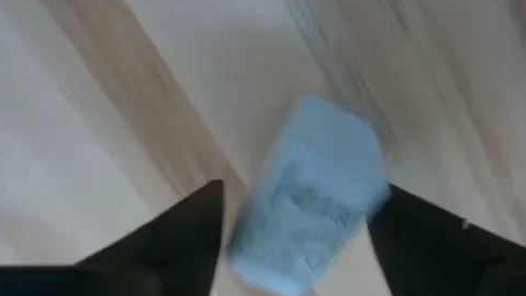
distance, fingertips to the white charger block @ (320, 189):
0.022 m.
